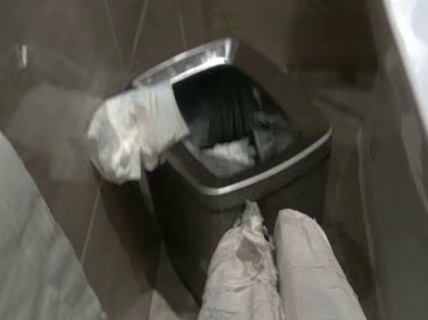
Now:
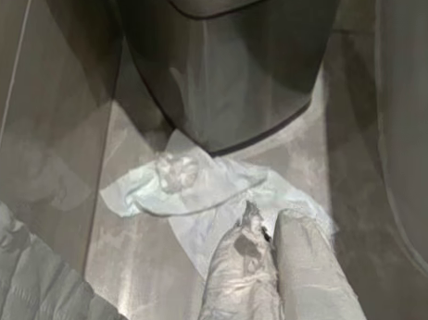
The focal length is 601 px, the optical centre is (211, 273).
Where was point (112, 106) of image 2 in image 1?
[153, 294]
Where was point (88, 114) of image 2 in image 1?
[134, 300]
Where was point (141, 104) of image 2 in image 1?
[176, 290]
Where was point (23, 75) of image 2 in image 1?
[89, 261]
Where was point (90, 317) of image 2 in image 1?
out of view
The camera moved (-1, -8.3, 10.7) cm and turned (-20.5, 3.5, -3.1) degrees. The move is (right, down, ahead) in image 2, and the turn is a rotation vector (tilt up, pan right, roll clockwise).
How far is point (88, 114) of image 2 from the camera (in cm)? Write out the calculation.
In image 1: (134, 300)
Lens distortion: small
With the camera's turn undone = (134, 300) rotated by (20.5, -3.5, 3.1) degrees = (96, 72)
Shift in y = 72 − 114 = -42 px
Pixels from centre = 72 − 273 = -201 px
Depth = (focal length × move down − pixels from centre × move ahead) / shift = (601 × (-8.3) − (-201) × 10.7) / (-42) = (-4988.3 − (-2150.7)) / (-42) = -2837.6 / (-42) = 67.6 cm
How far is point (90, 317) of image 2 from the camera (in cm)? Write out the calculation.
In image 1: out of view, so can't triangulate
Depth by eye ≈ 34.8 cm
